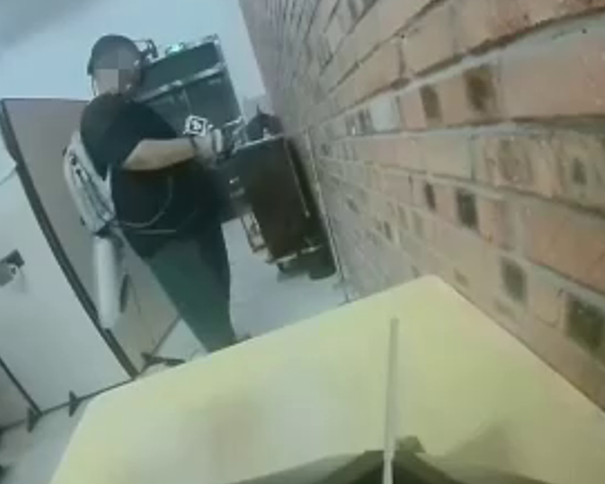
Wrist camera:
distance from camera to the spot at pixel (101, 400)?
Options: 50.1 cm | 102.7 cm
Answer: 50.1 cm
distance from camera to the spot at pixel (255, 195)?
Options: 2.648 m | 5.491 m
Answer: 2.648 m
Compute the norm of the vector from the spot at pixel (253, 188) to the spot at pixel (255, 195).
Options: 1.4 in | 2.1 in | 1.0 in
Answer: 2.1 in
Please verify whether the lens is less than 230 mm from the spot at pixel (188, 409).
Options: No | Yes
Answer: No
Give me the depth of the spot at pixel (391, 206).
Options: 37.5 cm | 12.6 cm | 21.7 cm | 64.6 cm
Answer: 64.6 cm
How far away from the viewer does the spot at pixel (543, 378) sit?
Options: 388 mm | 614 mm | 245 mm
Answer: 245 mm
